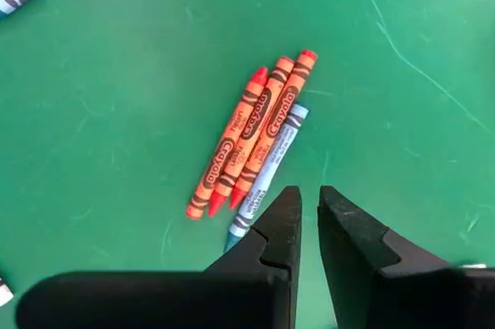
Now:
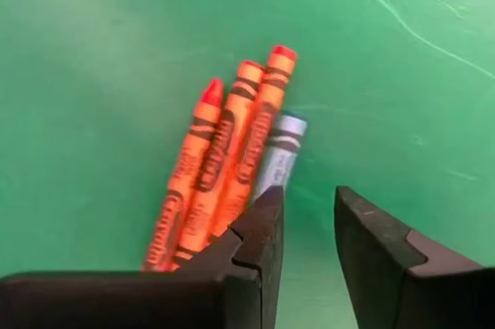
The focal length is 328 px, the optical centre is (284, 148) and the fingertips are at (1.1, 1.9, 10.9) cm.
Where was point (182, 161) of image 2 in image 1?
[237, 120]
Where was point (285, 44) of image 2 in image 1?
[311, 48]
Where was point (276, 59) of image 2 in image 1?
[304, 58]
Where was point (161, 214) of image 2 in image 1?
[219, 152]
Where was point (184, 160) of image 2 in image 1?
[238, 119]
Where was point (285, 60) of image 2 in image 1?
[309, 60]
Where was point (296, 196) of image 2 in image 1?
[302, 148]
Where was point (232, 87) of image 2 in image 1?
[272, 73]
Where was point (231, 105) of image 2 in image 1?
[270, 85]
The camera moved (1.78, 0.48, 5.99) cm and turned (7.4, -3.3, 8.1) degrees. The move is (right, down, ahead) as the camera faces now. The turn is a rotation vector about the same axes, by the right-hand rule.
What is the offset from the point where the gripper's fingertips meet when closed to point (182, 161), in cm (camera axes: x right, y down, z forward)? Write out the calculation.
Same point in image 1: (237, 120)
Lens distortion: small
With the camera's turn undone = (237, 120) rotated by (-7.4, 3.3, -8.1) degrees = (256, 168)
Shift in x = 256 − 182 = 74 px
Pixels from centre = 256 − 284 = -28 px
Depth = (focal length × move right − pixels from centre × move ahead) / shift = (328 × 1.78 − (-28) × 5.99) / 74 = (583.84 − (-167.72)) / 74 = 751.56 / 74 = 10.2 cm
Right of the camera = (x − centre x) × depth / focal length = (182 − 284) × 10.2 / 328 = -3.2 cm
Down from the camera = (y − centre y) × depth / focal length = (161 − 148) × 10.2 / 328 = 0.4 cm
From the fingertips = (right, down, depth) − fingertips = (-3.2, 0.4, 10.2) − (1.1, 1.9, 10.9) = (-4.3, -1.5, -0.7) cm
If I closed now, would that point be between the fingertips? maybe
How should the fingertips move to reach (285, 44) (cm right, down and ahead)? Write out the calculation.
Same point in image 1: (311, 48)
Lens distortion: small
With the camera's turn undone = (311, 48) rotated by (-7.4, 3.3, -8.1) degrees = (318, 88)
Shift in y = 88 − 44 = 44 px
Pixels from centre = 88 − 148 = -60 px
Depth = (focal length × move down − pixels from centre × move ahead) / shift = (328 × 0.48 − (-60) × 5.99) / 44 = (157.44 − (-359.4)) / 44 = 516.84 / 44 = 11.7 cm
Right of the camera = (x − centre x) × depth / focal length = (285 − 284) × 11.7 / 328 = 0.0 cm
Down from the camera = (y − centre y) × depth / focal length = (44 − 148) × 11.7 / 328 = -3.7 cm
From the fingertips = (right, down, depth) − fingertips = (0.0, -3.7, 11.7) − (1.1, 1.9, 10.9) = (-1.1, -5.6, 0.8) cm
If I closed now, would that point be between the fingertips? no
